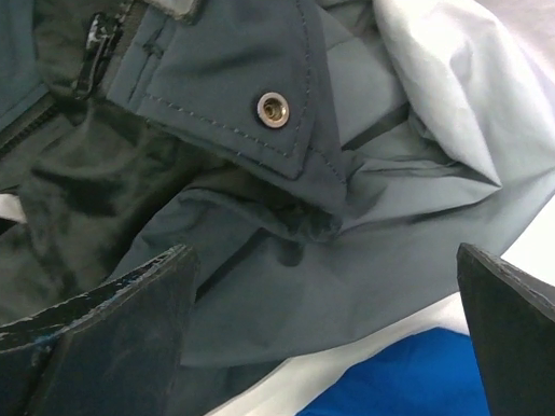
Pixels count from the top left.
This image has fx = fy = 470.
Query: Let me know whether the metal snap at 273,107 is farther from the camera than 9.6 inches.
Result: no
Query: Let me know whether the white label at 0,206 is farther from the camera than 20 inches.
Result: no
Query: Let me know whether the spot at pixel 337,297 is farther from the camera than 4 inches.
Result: yes
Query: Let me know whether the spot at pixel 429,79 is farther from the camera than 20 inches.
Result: no
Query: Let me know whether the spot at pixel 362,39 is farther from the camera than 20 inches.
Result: no
